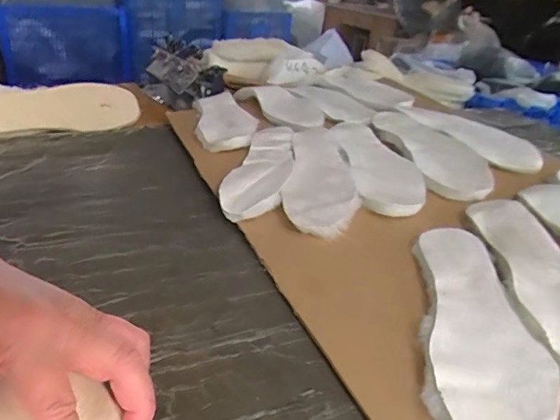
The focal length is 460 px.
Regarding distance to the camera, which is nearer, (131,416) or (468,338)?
(131,416)

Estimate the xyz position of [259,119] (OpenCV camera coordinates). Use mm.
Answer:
(-36, -165, 843)

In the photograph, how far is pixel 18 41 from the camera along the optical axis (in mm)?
2270

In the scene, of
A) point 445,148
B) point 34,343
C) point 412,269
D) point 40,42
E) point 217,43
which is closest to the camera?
point 34,343

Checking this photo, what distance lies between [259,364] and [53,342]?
0.677 ft

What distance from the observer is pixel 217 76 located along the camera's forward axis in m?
0.942

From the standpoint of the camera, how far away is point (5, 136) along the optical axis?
0.751 metres

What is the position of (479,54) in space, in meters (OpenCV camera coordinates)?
(0.653, -0.507, 1.538)

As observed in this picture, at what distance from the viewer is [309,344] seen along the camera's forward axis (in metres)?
0.426

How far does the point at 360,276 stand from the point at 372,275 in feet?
0.046

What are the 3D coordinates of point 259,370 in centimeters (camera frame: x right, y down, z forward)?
(-1.7, 13.8, 39.8)

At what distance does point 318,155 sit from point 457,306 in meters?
0.331

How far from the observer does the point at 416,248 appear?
530 millimetres

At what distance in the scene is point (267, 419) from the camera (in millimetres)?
355

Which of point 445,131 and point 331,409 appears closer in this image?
point 331,409

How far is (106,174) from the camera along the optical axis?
0.702m

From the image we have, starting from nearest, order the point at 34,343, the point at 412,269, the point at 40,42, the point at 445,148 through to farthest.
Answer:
1. the point at 34,343
2. the point at 412,269
3. the point at 445,148
4. the point at 40,42

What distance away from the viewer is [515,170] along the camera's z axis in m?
0.687

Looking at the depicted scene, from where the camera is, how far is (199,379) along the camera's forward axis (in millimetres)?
378

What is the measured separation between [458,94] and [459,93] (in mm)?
11

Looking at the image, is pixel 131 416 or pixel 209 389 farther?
pixel 209 389

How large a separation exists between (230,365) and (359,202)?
0.287 m
